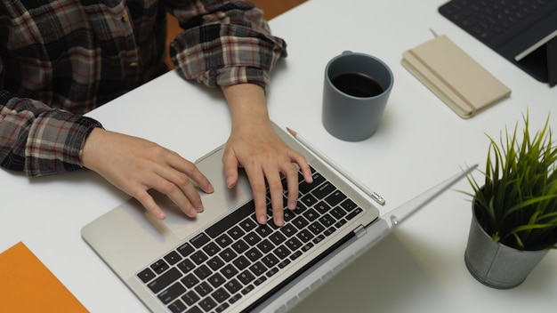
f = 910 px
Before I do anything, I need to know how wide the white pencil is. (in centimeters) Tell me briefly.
The white pencil has a width of 0.6 cm.

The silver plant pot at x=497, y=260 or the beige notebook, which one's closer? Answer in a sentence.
Out of the beige notebook and the silver plant pot at x=497, y=260, closest to the camera is the silver plant pot.

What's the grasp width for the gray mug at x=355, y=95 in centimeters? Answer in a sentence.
To grasp the gray mug at x=355, y=95, the gripper must open about 8.2 cm.

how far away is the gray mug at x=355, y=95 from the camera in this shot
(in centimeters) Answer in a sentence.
In this image, the depth of the gray mug at x=355, y=95 is roughly 117.1 cm.

